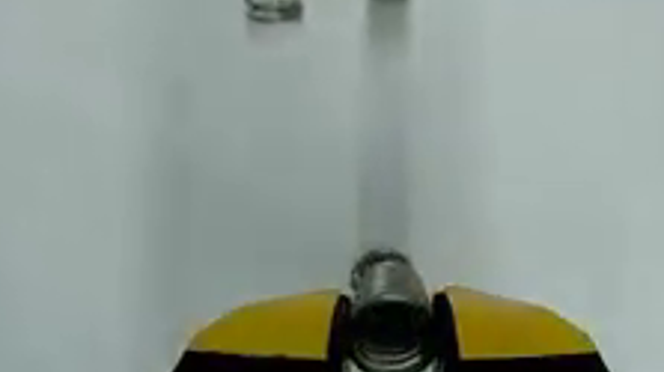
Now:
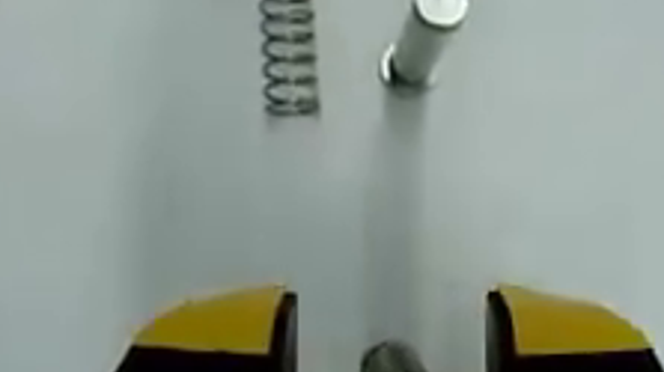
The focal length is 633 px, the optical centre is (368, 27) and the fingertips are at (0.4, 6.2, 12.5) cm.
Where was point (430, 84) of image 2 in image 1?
out of view
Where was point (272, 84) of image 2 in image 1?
out of view
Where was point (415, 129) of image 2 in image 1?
[400, 36]
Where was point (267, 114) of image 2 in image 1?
[250, 23]
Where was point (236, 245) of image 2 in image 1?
[231, 176]
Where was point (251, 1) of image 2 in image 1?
out of view
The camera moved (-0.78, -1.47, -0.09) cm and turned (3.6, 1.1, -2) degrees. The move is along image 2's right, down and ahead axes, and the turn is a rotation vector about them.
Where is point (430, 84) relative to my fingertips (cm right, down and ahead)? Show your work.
Same point in image 1: out of view, so can't triangulate
Depth by eye ≈ 18.0 cm
Right of the camera = (x − centre x) × depth ÷ focal length = (430 − 368) × 18.0 ÷ 633 = 1.8 cm
Down from the camera = (y − centre y) × depth ÷ focal length = (84 − 27) × 18.0 ÷ 633 = 1.6 cm
Offset = (right, down, depth) − fingertips = (1.8, 1.6, 18.0) − (0.4, 6.2, 12.5) = (1.4, -4.6, 5.5) cm
Between the fingers? no
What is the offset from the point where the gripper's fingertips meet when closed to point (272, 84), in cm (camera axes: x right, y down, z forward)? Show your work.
Same point in image 1: out of view, so can't triangulate
Depth by eye ≈ 17.7 cm
Right of the camera = (x − centre x) × depth ÷ focal length = (272 − 368) × 17.7 ÷ 633 = -2.7 cm
Down from the camera = (y − centre y) × depth ÷ focal length = (84 − 27) × 17.7 ÷ 633 = 1.6 cm
Offset = (right, down, depth) − fingertips = (-2.7, 1.6, 17.7) − (0.4, 6.2, 12.5) = (-3.1, -4.6, 5.2) cm
Between the fingers? no
